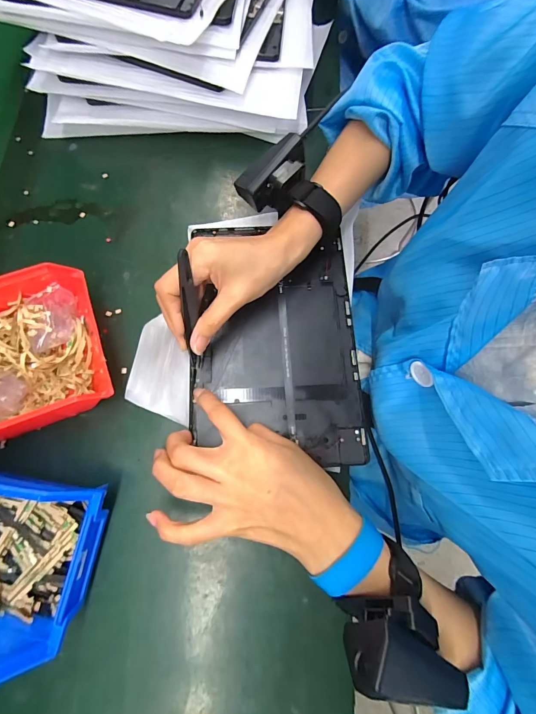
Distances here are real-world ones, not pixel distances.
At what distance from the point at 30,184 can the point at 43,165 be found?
0.028 metres

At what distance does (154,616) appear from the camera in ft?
0.917

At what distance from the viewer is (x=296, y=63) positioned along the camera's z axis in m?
0.332

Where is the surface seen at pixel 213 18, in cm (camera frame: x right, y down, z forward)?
(-5.4, -33.0, 29.9)

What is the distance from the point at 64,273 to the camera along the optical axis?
0.927 feet

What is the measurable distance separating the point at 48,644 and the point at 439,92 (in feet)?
1.559

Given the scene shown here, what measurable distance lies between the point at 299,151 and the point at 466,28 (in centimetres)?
14.1

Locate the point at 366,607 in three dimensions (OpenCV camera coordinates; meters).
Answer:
(0.061, 0.155, 0.230)

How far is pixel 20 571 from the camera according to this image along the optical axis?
0.264 meters

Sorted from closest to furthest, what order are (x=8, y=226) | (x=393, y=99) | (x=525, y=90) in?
(x=525, y=90)
(x=393, y=99)
(x=8, y=226)

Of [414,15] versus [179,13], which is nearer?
[179,13]

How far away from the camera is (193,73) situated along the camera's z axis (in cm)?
31.6

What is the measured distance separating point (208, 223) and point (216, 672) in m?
0.386

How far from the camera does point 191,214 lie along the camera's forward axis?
0.353 meters

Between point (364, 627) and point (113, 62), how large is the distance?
1.701 feet

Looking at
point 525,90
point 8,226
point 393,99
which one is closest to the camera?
point 525,90

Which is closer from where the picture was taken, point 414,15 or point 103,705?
point 103,705

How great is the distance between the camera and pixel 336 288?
1.105 feet

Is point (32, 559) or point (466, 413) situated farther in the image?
point (32, 559)

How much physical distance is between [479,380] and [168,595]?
0.928ft

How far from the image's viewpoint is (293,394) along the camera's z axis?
0.316m

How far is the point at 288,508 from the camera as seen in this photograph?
0.804ft

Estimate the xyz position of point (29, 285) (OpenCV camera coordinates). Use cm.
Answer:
(-20.3, -6.2, 27.6)
